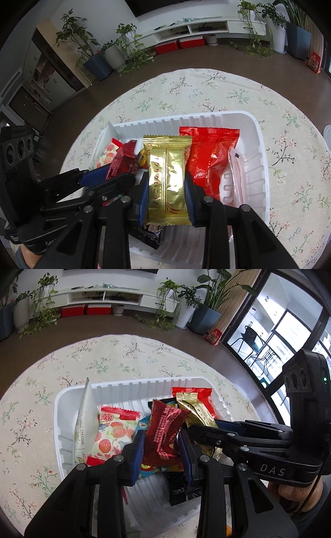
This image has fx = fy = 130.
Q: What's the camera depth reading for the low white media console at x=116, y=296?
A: Close to 1.23 m.
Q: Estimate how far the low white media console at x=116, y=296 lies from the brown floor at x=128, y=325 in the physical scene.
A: Roughly 0.58 m.
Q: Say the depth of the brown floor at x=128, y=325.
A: 1.33 m, roughly.
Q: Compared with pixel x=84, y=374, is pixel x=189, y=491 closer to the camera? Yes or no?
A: Yes
